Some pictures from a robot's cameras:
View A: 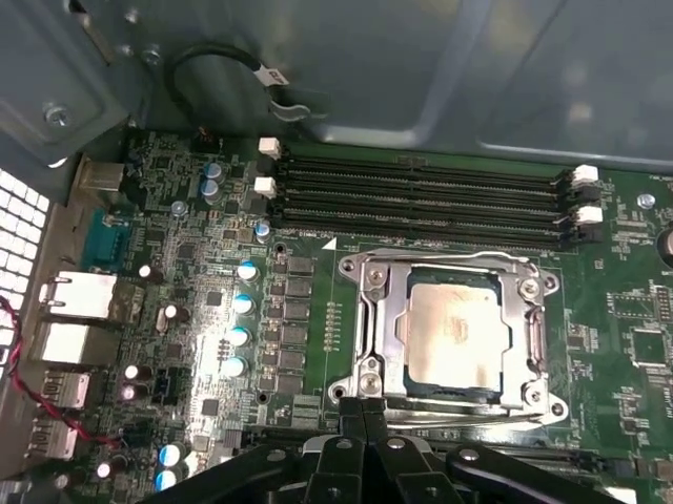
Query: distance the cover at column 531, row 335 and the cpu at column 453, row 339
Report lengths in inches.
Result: roughly 1.4 in
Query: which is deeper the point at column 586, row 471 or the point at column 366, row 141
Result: the point at column 366, row 141
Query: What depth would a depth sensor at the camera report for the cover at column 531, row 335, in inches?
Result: roughly 7.1 in
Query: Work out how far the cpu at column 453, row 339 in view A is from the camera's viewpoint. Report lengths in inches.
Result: roughly 7.0 in
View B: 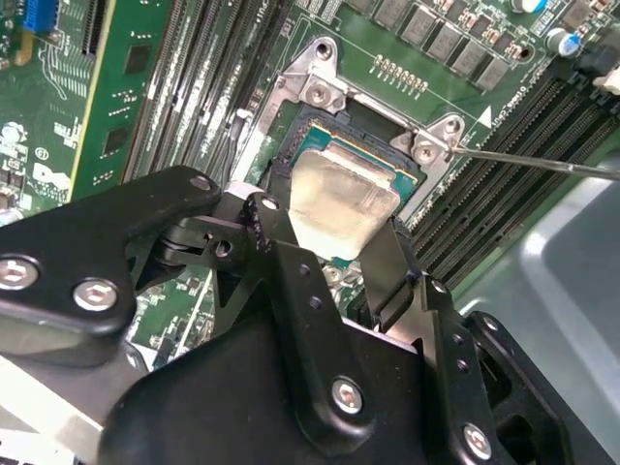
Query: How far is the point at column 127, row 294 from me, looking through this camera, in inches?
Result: roughly 2.5 in
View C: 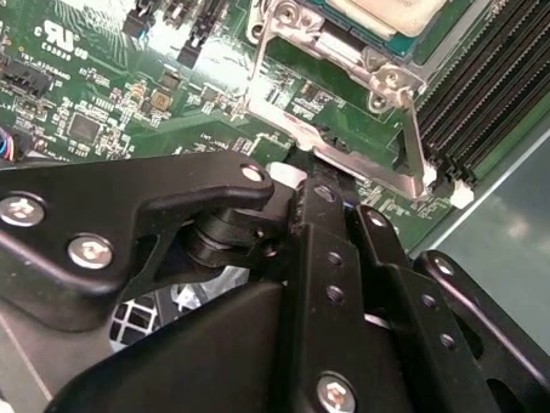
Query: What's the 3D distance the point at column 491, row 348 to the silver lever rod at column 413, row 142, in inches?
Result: roughly 4.2 in
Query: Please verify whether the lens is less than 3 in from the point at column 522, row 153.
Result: no
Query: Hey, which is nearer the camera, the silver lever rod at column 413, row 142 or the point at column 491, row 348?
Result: the point at column 491, row 348
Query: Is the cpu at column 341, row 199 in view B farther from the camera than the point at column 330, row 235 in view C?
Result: yes
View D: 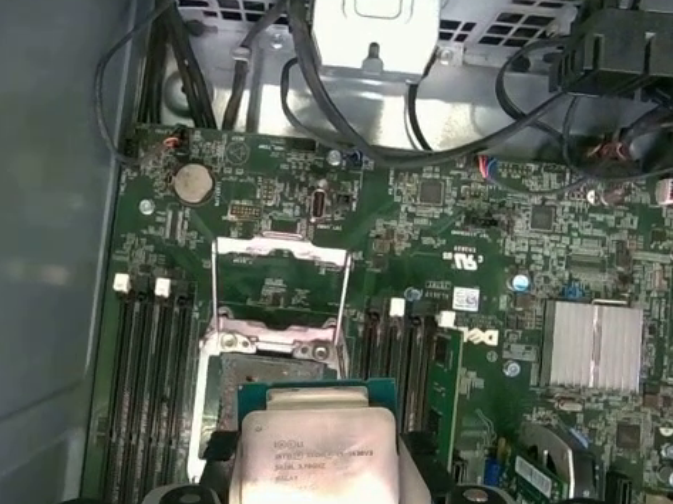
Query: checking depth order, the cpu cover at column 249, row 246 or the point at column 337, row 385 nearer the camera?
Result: the point at column 337, row 385
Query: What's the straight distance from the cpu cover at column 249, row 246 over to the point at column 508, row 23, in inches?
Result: roughly 6.7 in
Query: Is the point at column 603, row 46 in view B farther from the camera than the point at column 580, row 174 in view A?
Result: no
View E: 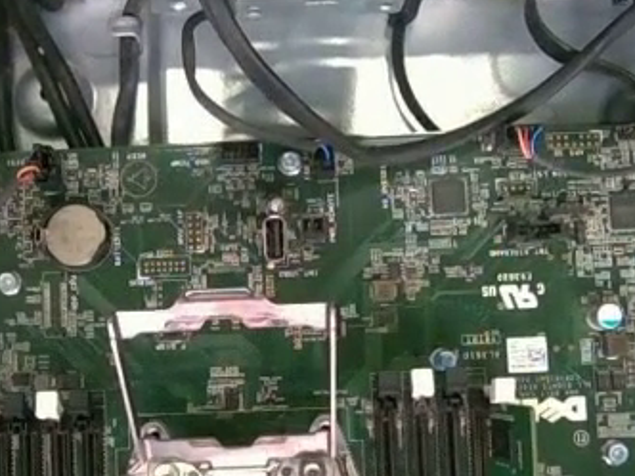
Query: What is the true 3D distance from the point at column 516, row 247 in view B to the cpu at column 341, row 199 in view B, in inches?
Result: roughly 3.6 in
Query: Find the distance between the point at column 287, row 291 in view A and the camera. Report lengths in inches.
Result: roughly 7.2 in
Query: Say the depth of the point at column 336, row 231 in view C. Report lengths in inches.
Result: roughly 4.5 in
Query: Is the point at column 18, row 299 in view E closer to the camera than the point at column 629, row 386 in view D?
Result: yes
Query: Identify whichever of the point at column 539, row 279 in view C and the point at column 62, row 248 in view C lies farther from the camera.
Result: the point at column 539, row 279 in view C
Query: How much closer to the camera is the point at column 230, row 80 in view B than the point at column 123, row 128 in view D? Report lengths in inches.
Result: 5.9 in
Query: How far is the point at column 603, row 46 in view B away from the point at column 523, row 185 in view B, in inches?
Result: roughly 2.2 in
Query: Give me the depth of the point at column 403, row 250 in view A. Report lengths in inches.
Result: roughly 7.6 in
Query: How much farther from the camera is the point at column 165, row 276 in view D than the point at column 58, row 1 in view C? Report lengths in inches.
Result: 4.4 in
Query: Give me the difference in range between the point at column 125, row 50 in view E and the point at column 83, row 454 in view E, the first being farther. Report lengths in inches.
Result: roughly 1.5 in
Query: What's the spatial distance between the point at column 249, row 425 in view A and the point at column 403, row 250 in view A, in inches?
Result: roughly 4.0 in
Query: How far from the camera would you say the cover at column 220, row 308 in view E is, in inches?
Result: roughly 9.4 in
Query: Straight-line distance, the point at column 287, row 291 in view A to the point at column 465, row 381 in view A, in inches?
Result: roughly 3.3 in
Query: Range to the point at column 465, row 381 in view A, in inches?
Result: roughly 6.8 in
